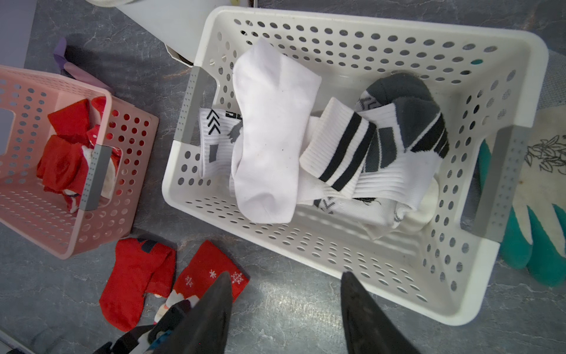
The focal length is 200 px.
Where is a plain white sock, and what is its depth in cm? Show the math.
Location: (270, 137)
Edge pixels: (248, 218), (281, 53)
Size in pixels = √((281 - 248)² + (218 - 53)²) = 168 px
Physical size ≈ 16.1 cm
Distance = focal length · physical size / size in pixels = 200 · 16.1 / 168 = 19.2 cm
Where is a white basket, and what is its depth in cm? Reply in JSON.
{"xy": [367, 23], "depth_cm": 17.2}
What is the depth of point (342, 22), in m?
0.18
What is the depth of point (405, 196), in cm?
17.3
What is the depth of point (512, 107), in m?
0.15
